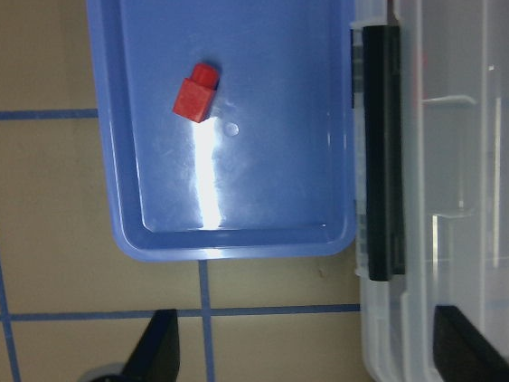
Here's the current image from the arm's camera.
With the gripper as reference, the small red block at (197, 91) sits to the left.
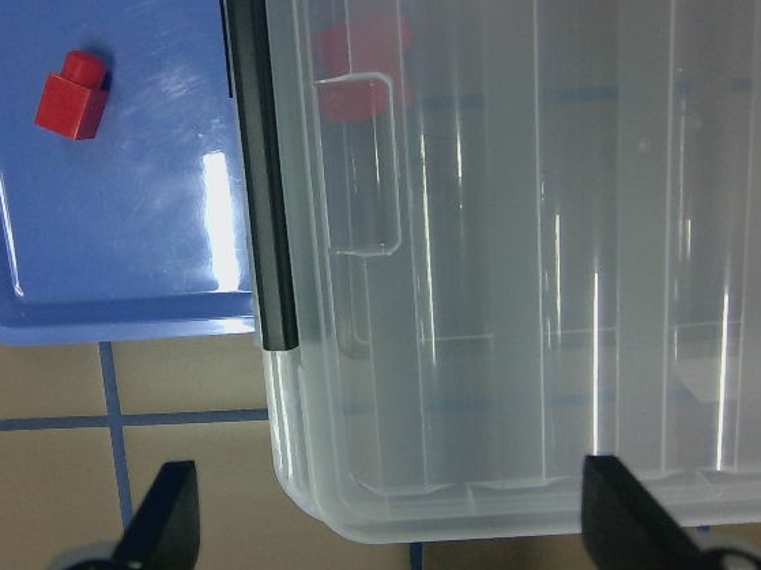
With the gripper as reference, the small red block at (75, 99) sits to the left.
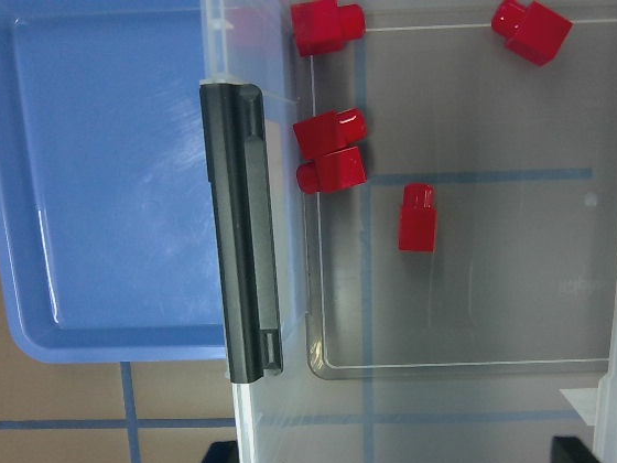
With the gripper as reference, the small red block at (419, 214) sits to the right.
